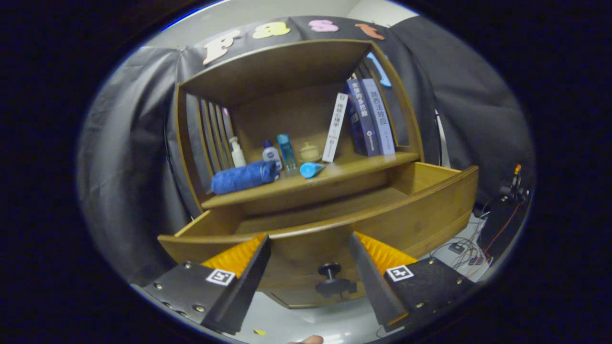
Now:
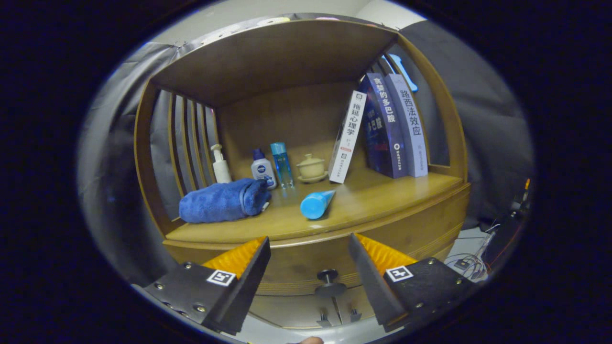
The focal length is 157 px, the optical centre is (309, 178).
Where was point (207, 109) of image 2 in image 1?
[223, 109]
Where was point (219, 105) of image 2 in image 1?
[232, 106]
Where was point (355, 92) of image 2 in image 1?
[339, 94]
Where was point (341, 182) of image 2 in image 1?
[331, 161]
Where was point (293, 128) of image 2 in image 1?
[294, 123]
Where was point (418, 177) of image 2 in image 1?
[386, 155]
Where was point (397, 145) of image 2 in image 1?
[369, 132]
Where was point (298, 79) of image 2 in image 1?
[296, 83]
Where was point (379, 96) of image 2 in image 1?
[355, 97]
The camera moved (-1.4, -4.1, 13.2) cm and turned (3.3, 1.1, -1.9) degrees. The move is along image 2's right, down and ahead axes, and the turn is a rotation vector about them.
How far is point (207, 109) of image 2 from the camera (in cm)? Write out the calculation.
Same point in image 1: (223, 109)
Lens distortion: too large to triangulate
Estimated depth ≈ 40.3 cm
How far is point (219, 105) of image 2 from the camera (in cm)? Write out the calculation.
Same point in image 1: (232, 106)
Lens distortion: too large to triangulate
Estimated depth ≈ 43.5 cm
